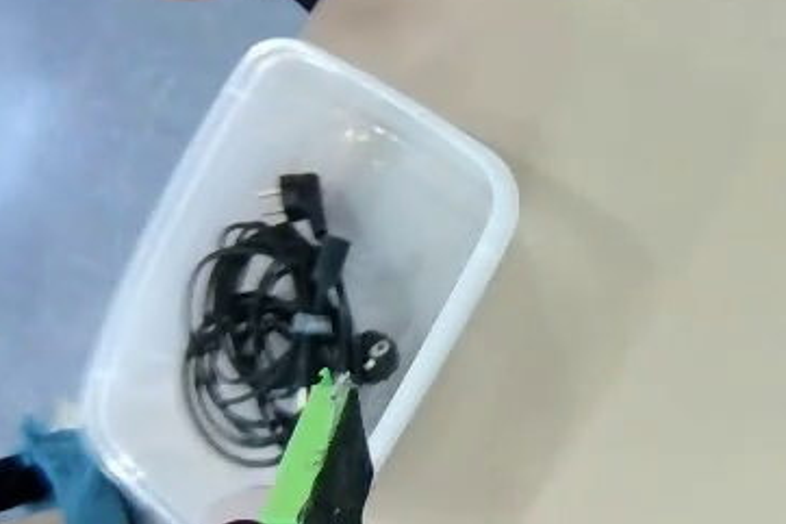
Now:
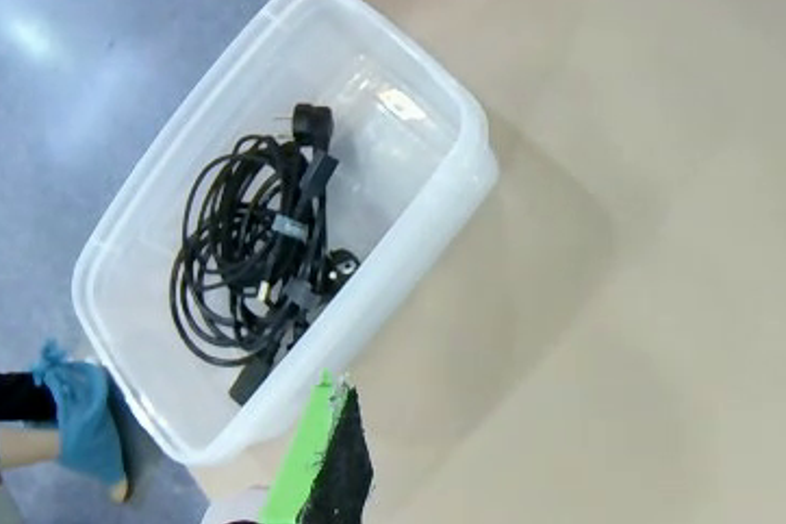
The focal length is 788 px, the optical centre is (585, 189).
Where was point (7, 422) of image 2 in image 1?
[8, 512]
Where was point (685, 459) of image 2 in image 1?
[764, 471]
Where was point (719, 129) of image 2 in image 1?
[742, 131]
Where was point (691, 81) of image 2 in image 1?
[704, 84]
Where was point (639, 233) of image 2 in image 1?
[679, 254]
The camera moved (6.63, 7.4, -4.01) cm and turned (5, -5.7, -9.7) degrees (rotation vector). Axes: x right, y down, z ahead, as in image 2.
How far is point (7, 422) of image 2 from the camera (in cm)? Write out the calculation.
Same point in image 1: (8, 512)
Lens distortion: too large to triangulate
Estimated depth ≈ 140.8 cm
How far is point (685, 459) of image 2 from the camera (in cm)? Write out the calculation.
Same point in image 1: (764, 471)
Lens distortion: too large to triangulate
Estimated depth ≈ 52.2 cm
